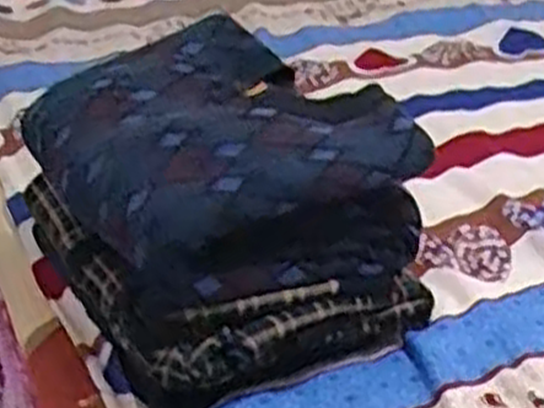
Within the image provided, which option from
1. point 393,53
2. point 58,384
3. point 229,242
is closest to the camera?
point 229,242

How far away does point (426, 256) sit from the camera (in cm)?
83.8

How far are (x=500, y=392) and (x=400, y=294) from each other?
4.29 inches

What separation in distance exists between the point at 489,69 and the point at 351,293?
70.4cm

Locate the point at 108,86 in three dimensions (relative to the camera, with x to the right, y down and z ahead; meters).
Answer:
(-0.132, -0.096, 0.765)

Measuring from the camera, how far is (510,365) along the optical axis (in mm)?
715

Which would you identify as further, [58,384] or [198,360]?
[58,384]

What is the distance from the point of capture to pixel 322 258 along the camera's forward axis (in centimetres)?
68.6

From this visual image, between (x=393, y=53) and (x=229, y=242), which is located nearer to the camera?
(x=229, y=242)

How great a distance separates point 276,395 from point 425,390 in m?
0.11

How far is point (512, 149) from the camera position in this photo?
1.06m

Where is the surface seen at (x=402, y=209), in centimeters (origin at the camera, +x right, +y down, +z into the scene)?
(10.1, 0.4, 70.3)

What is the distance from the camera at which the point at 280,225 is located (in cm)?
64.7

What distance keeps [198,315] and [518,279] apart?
32.7 centimetres

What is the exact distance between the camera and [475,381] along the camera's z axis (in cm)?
70.1

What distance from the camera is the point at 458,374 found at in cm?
70.7

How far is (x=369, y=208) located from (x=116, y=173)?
0.19 meters

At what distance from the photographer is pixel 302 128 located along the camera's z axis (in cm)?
69.1

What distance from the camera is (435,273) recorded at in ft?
2.69

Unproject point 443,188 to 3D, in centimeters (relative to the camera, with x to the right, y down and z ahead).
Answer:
(18.3, -1.6, 96.4)

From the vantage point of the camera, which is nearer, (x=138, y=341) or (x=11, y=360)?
(x=138, y=341)

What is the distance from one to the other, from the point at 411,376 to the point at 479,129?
453 millimetres

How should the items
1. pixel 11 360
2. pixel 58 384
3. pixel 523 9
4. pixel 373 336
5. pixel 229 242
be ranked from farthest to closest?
pixel 523 9 → pixel 11 360 → pixel 58 384 → pixel 373 336 → pixel 229 242
